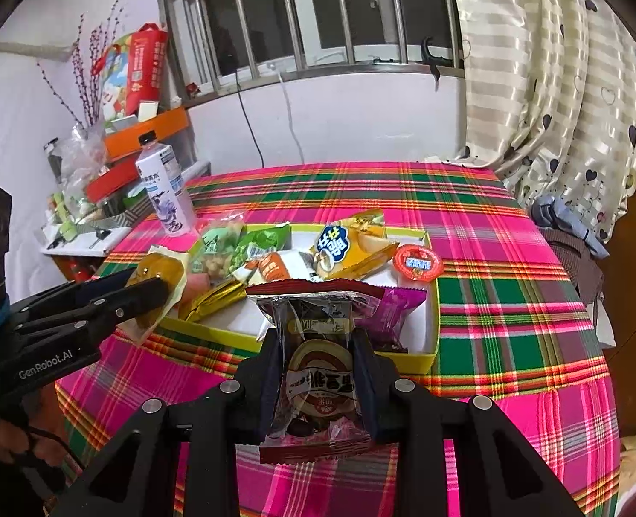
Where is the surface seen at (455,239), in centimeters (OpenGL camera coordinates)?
(17.7, 2.5, -30.4)

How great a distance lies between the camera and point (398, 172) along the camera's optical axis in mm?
481

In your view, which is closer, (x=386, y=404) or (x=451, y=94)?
(x=386, y=404)

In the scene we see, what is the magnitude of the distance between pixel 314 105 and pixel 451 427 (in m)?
0.756

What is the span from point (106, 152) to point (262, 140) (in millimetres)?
547

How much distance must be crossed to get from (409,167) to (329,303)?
0.476m

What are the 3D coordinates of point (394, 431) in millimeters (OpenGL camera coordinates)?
(23, -51, -63)

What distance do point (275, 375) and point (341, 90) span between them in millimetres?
715

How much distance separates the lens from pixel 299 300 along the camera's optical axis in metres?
0.112

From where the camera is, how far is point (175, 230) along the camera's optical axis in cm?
39.5

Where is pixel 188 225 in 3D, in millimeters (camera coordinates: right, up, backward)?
(-219, 58, -403)

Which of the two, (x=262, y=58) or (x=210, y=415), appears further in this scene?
(x=262, y=58)

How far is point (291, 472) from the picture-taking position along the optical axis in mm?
139

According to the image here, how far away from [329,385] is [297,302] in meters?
0.038

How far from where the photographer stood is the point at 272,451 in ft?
0.273

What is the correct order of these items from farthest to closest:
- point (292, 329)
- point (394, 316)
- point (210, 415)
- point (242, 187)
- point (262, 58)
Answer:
point (262, 58) > point (242, 187) > point (394, 316) > point (292, 329) > point (210, 415)

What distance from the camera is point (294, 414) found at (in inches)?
3.58

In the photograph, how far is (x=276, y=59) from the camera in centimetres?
60.3

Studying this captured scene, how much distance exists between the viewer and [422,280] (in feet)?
0.680

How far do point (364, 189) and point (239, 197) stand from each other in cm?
23.6

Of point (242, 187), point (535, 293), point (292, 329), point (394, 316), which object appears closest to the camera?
point (292, 329)

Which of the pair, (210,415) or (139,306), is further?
(139,306)

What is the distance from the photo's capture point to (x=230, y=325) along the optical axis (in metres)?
0.245
